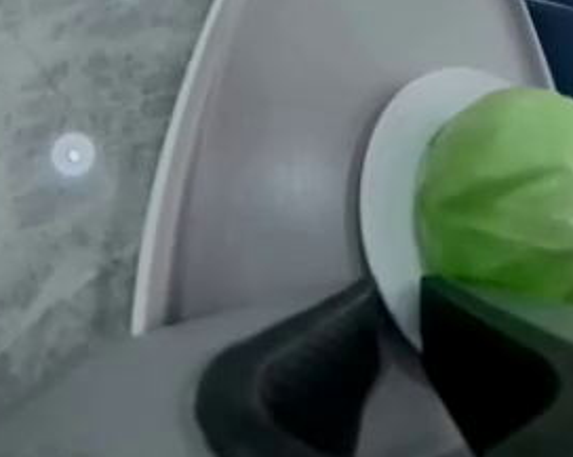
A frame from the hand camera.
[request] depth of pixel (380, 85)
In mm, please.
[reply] 141
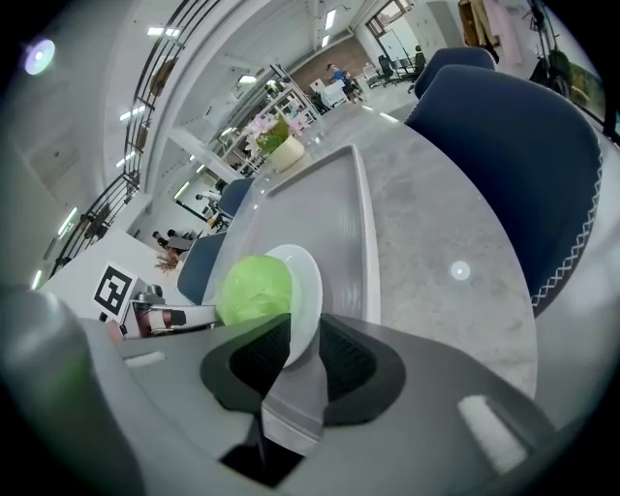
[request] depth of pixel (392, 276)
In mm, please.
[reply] 124
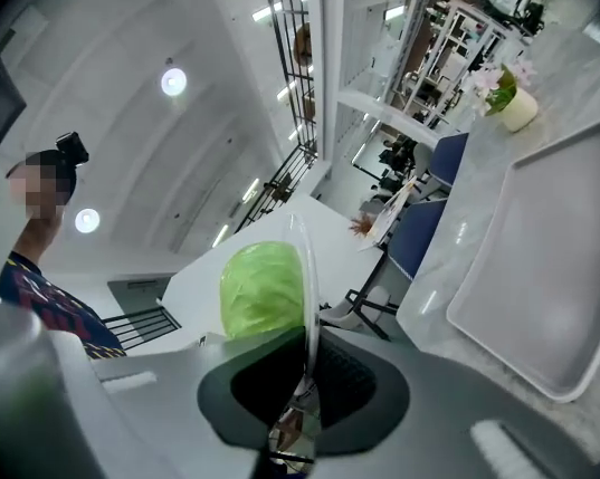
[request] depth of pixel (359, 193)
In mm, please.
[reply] 6249
